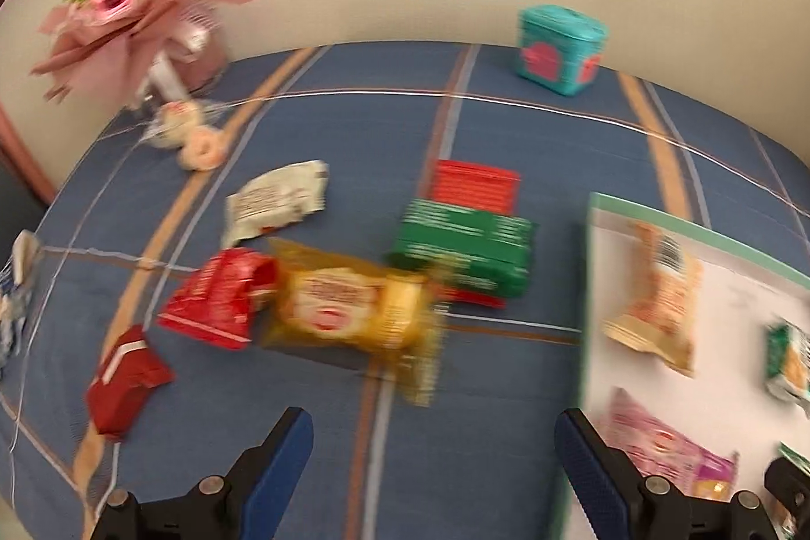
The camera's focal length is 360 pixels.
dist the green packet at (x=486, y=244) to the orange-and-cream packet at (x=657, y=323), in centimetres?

~10.3 centimetres.

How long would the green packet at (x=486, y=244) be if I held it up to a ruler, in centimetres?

~7.2 centimetres.

